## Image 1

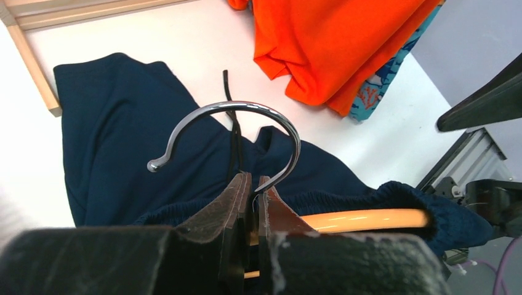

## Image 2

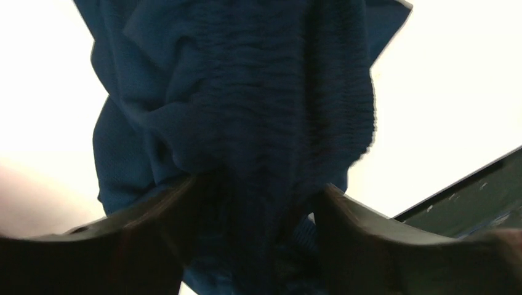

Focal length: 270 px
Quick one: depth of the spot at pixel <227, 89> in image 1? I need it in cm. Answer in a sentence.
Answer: The image puts the spot at pixel <227, 89> in image 1 at a depth of 43.6 cm.
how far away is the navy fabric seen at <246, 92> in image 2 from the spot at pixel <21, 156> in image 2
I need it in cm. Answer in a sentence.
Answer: Measured point to point, the spot at pixel <21, 156> in image 2 and the navy fabric seen at <246, 92> in image 2 are 18.7 cm apart.
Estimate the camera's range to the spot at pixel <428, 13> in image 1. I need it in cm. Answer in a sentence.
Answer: The depth of the spot at pixel <428, 13> in image 1 is 29.9 cm.
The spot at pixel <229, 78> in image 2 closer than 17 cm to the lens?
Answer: yep
